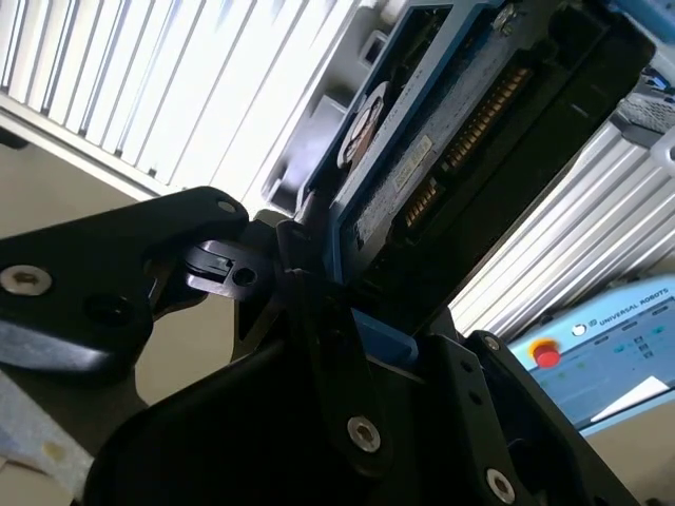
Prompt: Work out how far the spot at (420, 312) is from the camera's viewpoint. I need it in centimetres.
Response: approx. 11.2 centimetres

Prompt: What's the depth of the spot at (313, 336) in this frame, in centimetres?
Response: approx. 8.3 centimetres

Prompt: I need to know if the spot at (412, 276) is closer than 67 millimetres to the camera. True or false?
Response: false

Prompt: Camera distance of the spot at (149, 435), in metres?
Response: approx. 0.059 metres

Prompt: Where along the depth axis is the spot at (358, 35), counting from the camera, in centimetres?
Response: approx. 38.3 centimetres

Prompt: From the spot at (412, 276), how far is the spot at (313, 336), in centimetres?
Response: approx. 3.8 centimetres

